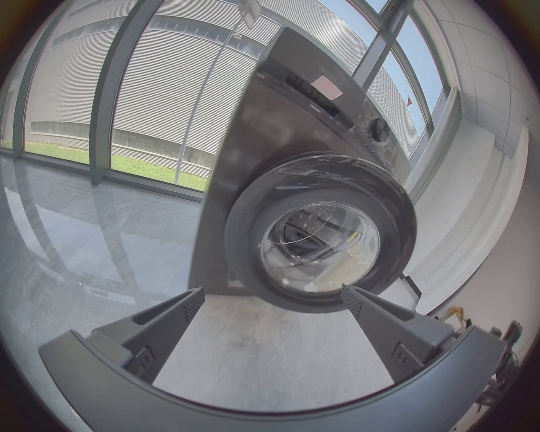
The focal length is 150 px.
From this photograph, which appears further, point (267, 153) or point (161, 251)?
point (161, 251)

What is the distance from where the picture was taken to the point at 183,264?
61.0cm

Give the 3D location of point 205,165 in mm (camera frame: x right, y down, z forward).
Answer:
(-452, -356, 956)

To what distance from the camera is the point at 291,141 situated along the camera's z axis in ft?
0.852

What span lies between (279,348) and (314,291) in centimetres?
35.8

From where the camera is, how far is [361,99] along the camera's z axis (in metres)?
0.222

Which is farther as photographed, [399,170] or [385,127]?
[399,170]

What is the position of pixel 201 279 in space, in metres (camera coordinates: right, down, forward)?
(-0.244, 0.232, 0.470)

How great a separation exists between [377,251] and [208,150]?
3.438ft

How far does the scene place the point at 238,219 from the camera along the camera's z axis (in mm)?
308

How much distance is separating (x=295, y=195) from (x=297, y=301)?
0.339 meters

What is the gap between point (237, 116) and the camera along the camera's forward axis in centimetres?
21.2

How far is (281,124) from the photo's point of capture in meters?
0.235

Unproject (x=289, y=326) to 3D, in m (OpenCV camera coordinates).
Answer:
(0.097, 0.537, 0.595)

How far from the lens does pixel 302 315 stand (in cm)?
66.9

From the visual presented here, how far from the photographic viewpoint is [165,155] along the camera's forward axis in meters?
0.825

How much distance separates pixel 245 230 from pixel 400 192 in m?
0.329

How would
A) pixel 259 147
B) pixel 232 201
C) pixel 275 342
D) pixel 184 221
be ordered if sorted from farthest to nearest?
1. pixel 184 221
2. pixel 275 342
3. pixel 232 201
4. pixel 259 147

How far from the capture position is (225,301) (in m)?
0.575

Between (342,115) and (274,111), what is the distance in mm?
137

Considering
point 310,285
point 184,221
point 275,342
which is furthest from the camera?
point 184,221

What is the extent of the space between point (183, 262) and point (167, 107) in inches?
35.84

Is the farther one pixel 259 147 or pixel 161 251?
pixel 161 251
